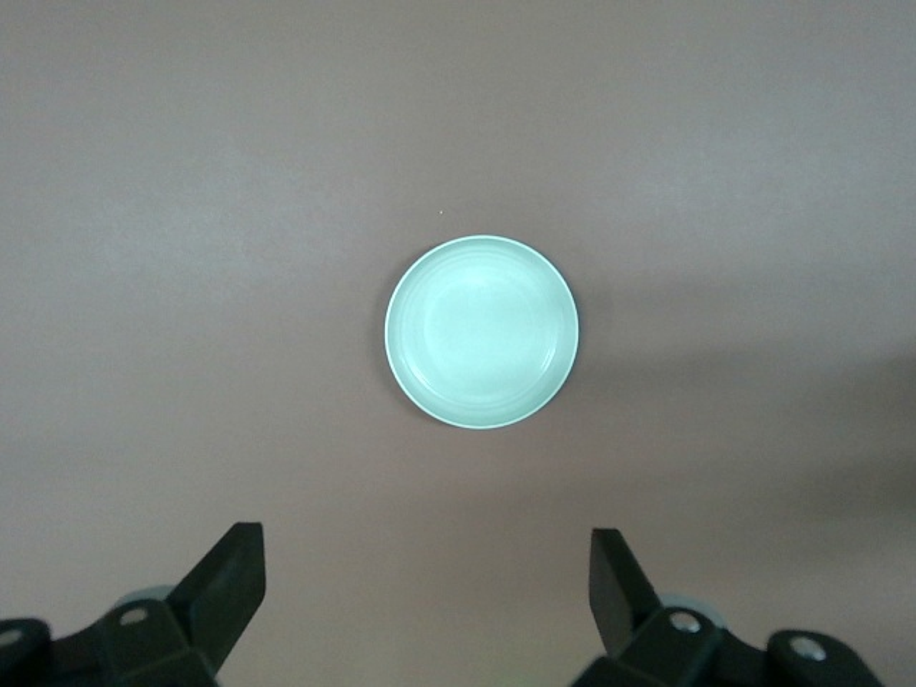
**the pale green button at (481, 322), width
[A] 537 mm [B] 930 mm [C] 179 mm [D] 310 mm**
C

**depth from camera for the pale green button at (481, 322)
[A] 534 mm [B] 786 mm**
A

